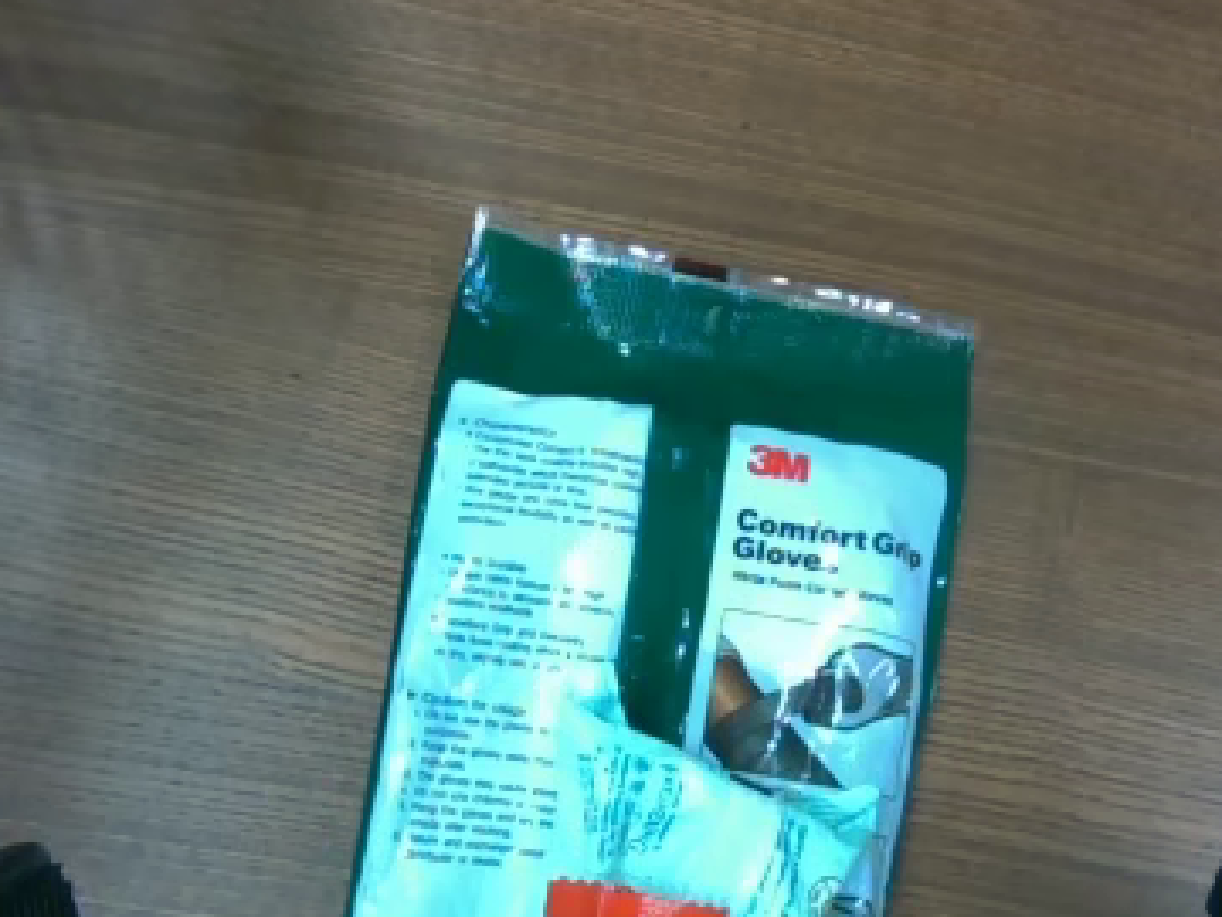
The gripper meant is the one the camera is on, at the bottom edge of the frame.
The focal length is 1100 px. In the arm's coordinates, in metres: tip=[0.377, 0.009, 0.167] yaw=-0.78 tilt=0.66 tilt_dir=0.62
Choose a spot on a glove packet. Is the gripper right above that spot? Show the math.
Glove packet: at (683, 582)
Going straight down, the gripper lands at: (568, 798)
Offset right in the picture ≈ 0.027 m
Offset up in the picture ≈ 0.051 m
Picture right, in the arm's axes = (cos(yaw), sin(yaw)) = (cos(-0.78), sin(-0.78)) = (0.711, -0.703)
Picture up, in the arm's axes = (-sin(yaw), cos(yaw)) = (0.703, 0.711)
Move = offset right * picture right + offset up * picture up = 0.027 * (0.711, -0.703) + 0.051 * (0.703, 0.711) = (0.055, 0.017) m
New position = tip + move = (0.377, 0.009) + (0.055, 0.017) = (0.432, 0.026) m
Distance to move = sqrt(0.055^2 + 0.017^2) = 0.058 m
Lined up (within 0.02 m)? 0.058 >= 0.02, so no
